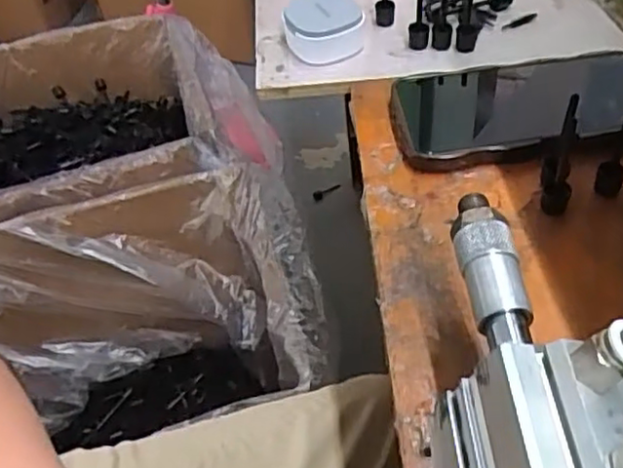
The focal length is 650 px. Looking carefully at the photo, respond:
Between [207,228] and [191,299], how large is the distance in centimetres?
8.8

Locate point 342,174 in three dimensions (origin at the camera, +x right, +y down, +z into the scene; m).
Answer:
(0.068, -0.129, 1.371)

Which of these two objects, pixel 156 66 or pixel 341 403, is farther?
pixel 156 66

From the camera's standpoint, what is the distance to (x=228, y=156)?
0.831 meters

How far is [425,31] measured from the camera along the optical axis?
0.444 meters

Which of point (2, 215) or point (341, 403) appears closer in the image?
point (341, 403)

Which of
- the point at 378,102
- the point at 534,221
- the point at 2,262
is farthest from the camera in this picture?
the point at 2,262

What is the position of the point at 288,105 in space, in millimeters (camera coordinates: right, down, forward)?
(-50, -291, 1460)

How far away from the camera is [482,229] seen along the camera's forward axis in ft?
0.832

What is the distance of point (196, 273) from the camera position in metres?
0.816

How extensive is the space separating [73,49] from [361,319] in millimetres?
638

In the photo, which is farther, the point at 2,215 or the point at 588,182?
the point at 2,215

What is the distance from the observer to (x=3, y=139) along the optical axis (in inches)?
40.05

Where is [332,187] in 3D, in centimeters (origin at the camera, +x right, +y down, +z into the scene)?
(4.7, -9.8, 134.3)

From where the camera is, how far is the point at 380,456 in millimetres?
453

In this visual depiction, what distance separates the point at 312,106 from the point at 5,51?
0.640m

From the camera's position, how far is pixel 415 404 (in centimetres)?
29.0

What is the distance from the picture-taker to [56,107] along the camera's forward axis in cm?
103.7

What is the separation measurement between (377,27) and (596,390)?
355mm

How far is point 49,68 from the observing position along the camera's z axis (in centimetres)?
102.7

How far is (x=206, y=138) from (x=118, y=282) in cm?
20.5

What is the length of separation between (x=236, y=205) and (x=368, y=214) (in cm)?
42.0

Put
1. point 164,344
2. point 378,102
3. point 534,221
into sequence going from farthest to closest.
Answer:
point 164,344 > point 378,102 > point 534,221
